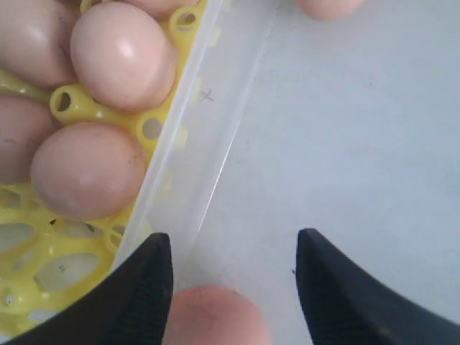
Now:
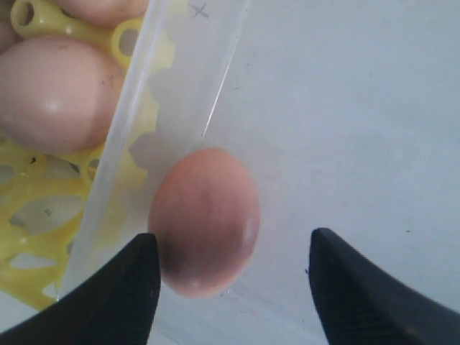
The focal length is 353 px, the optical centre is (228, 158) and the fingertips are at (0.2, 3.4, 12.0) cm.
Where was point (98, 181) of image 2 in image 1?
[124, 242]
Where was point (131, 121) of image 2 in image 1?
[154, 192]
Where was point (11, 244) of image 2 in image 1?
[34, 299]
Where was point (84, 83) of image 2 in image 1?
[114, 163]
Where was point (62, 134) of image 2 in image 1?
[92, 204]
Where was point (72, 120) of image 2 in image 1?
[103, 192]
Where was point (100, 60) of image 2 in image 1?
[126, 143]
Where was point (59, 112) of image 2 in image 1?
[92, 186]
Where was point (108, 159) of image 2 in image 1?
[135, 224]
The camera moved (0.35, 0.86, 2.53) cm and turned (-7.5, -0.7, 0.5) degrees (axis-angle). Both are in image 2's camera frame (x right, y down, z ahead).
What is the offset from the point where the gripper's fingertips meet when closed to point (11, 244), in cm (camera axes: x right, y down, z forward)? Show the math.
Same point in image 1: (34, 299)
Lens distortion: small
With the camera's turn undone = (34, 299) rotated by (7.5, 0.7, -0.5) degrees = (49, 249)
Disparity in x = 49 - 11 = 38 px
Pixels from centre = 49 - 228 = -179 px
Depth = (focal length * move right - pixels from centre * move ahead) / disparity = (353 * 0.35 - (-179) * 2.53) / 38 = (123.55 - (-452.87)) / 38 = 576.42 / 38 = 15.2 cm
Right of the camera = (x - centre x) * depth / focal length = (11 - 228) * 15.2 / 353 = -9.3 cm
Down from the camera = (y - centre y) * depth / focal length = (244 - 158) * 15.2 / 353 = 3.7 cm
Offset = (right, down, depth) - fingertips = (-9.3, 3.7, 15.2) - (0.2, 3.4, 12.0) = (-9.5, 0.3, 3.2) cm
Between the fingers? no
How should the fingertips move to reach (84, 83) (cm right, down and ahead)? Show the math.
Same point in image 1: (114, 163)
Lens distortion: small
With the camera's turn undone = (114, 163) rotated by (7.5, 0.7, -0.5) degrees = (118, 118)
Disparity in y = 118 - 83 = 35 px
Pixels from centre = 118 - 158 = -40 px
Depth = (focal length * move down - pixels from centre * move ahead) / disparity = (353 * 0.86 - (-40) * 2.53) / 35 = (303.58 - (-101.2)) / 35 = 404.78 / 35 = 11.6 cm
Right of the camera = (x - centre x) * depth / focal length = (84 - 228) * 11.6 / 353 = -4.7 cm
Down from the camera = (y - centre y) * depth / focal length = (83 - 158) * 11.6 / 353 = -2.5 cm
Offset = (right, down, depth) - fingertips = (-4.7, -2.5, 11.6) - (0.2, 3.4, 12.0) = (-4.9, -5.9, -0.4) cm
Between the fingers? no
